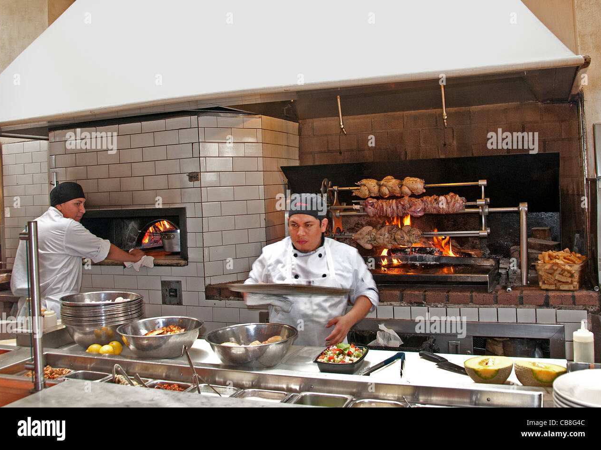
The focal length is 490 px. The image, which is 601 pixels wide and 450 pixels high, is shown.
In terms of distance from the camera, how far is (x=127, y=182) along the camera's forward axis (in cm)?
497

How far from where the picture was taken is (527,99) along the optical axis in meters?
4.50

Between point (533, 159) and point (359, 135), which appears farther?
point (359, 135)

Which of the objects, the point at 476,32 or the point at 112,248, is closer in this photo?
the point at 476,32

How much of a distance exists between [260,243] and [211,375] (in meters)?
2.86

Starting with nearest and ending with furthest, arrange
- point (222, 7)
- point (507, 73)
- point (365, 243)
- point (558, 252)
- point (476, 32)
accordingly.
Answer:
point (476, 32)
point (222, 7)
point (507, 73)
point (558, 252)
point (365, 243)

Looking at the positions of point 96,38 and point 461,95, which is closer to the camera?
point 96,38

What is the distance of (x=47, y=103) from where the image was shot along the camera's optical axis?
2277mm

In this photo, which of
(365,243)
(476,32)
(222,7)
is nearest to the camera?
(476,32)

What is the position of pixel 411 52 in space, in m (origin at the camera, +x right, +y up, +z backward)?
(0.39, 0.60, -1.70)

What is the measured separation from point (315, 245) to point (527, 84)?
2268mm

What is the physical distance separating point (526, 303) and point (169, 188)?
3306 millimetres

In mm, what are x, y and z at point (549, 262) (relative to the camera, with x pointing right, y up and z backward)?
(1843, -277, -3620)

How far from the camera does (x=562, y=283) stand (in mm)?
3608

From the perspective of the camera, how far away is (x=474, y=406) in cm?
176

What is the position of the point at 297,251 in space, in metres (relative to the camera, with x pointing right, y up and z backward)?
(-0.02, -0.18, -3.31)

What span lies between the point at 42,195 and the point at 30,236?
15.5 ft

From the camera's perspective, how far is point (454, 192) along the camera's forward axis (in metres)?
4.62

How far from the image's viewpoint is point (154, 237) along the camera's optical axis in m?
5.49

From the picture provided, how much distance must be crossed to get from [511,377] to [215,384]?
1.24 metres

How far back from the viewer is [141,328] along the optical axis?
2589 millimetres

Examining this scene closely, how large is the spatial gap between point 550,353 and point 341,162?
2677mm

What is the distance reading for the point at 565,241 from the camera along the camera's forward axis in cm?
460
